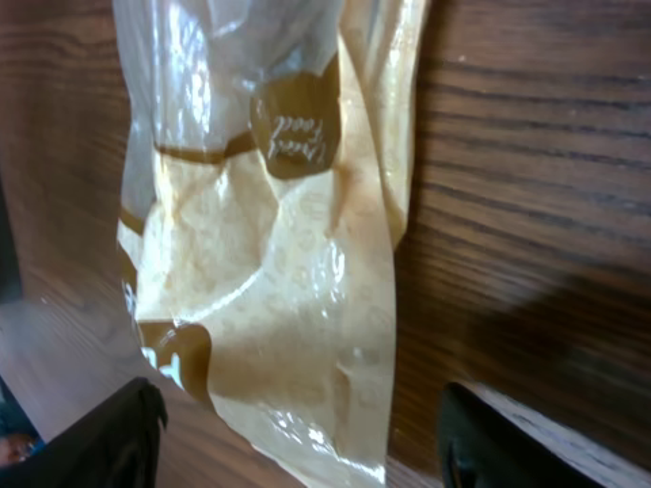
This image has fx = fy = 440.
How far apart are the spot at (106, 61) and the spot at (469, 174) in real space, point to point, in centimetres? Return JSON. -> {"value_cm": 16.6}
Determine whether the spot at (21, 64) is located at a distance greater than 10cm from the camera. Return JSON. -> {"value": true}
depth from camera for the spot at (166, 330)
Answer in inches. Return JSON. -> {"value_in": 4.0}
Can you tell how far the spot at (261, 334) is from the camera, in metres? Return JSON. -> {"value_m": 0.094}
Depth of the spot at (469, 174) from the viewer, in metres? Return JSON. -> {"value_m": 0.095}
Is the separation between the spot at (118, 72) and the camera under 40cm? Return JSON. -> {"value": true}
